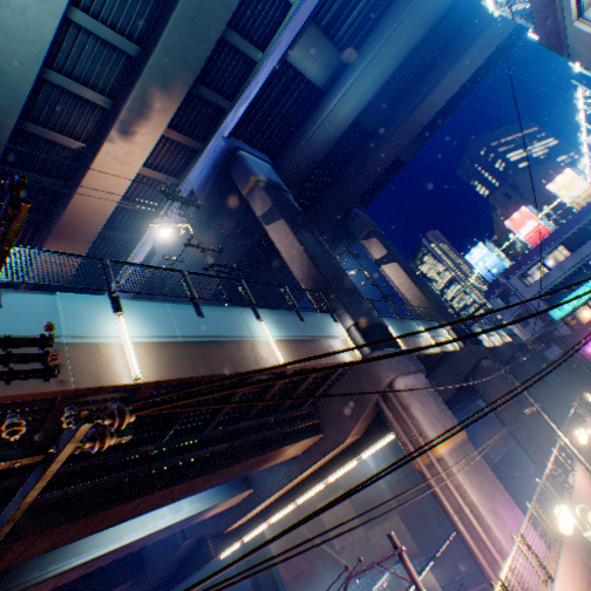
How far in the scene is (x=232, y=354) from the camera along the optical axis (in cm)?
1150

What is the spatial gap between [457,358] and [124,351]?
2385 centimetres

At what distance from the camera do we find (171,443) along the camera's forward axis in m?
11.9

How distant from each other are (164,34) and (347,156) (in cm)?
1782

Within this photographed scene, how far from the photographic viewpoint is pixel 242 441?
1362cm

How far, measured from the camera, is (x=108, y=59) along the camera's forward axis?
54.1ft

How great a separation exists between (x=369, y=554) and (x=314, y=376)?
17.5 meters

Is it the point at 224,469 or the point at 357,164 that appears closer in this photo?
the point at 224,469

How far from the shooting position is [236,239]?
29570mm

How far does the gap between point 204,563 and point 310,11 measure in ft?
107

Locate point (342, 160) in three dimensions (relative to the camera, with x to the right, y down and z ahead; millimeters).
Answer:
(3991, -11334, 30381)

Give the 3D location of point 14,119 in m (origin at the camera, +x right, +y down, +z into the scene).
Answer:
(-11.56, -7.33, 15.40)

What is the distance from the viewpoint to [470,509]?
13.6 meters

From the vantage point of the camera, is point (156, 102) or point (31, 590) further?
point (156, 102)

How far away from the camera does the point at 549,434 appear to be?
2513 centimetres

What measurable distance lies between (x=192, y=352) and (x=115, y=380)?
233 cm

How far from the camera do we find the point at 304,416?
1714 centimetres

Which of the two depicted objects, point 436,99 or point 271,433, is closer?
point 271,433

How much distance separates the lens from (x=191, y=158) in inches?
891

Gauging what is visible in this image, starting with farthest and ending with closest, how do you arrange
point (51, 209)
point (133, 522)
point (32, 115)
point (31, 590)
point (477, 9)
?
point (477, 9) > point (51, 209) > point (32, 115) > point (133, 522) > point (31, 590)

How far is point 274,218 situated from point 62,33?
1215 centimetres

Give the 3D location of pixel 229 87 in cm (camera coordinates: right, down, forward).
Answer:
(-365, -1161, 2023)

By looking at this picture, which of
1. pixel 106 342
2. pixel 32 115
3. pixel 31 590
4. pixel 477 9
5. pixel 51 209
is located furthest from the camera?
pixel 477 9
